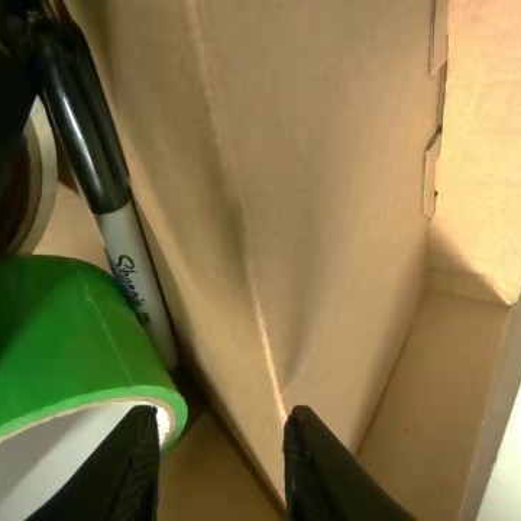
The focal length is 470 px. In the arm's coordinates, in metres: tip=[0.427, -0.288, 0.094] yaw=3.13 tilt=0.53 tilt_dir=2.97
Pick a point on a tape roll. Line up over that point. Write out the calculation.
Tape roll: at (48, 368)
Where the gripper would land: (124, 282)
Offset right in the image ≈ -0.027 m
Offset up in the image ≈ 0.000 m
Image right, in the arm's axes = (cos(yaw), sin(yaw)) = (cos(3.13), sin(3.13)) = (-1.000, 0.012)
Image up, in the arm's axes = (-sin(yaw), cos(yaw)) = (-0.012, -1.000)
Move = offset right × image right + offset up × image up = -0.027 × (-1.000, 0.012) + 0.000 × (-0.012, -1.000) = (0.027, 0.000) m
New position = tip + move = (0.427, -0.288) + (0.027, 0.000) = (0.454, -0.288) m
Distance to move = √(0.027² + 0.000²) = 0.027 m
Lined up to begin with (within 0.02 m)? 0.027 ≥ 0.02, so no
